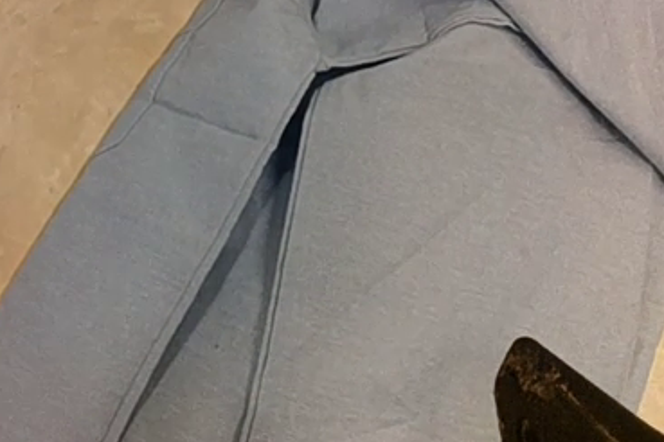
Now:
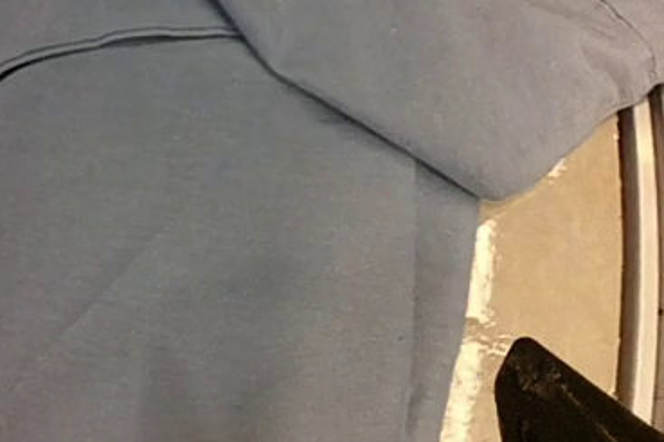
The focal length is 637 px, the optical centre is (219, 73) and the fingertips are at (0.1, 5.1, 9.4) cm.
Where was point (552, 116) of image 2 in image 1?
out of view
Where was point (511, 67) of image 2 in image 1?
out of view
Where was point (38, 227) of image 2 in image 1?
[394, 182]
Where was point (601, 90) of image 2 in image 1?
out of view
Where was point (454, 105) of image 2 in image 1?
out of view
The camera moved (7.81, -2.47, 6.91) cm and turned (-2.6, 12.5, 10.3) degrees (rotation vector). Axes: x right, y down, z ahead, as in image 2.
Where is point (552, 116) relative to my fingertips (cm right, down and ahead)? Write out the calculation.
Match in image 1: out of view, so can't triangulate
Depth by eye ≈ 20.8 cm
Right of the camera ≈ 12.0 cm
Down from the camera ≈ 1.6 cm
From the fingertips = (right, down, depth) − fingertips = (12.0, 1.6, 20.8) − (0.1, 5.1, 9.4) = (11.9, -3.5, 11.4) cm
Between the fingers? no
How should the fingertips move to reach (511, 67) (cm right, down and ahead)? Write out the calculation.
Match in image 1: out of view, so can't triangulate
Depth by eye ≈ 21.6 cm
Right of the camera ≈ 10.7 cm
Down from the camera ≈ -0.2 cm
From the fingertips = (right, down, depth) − fingertips = (10.7, -0.2, 21.6) − (0.1, 5.1, 9.4) = (10.6, -5.3, 12.2) cm
Between the fingers? no
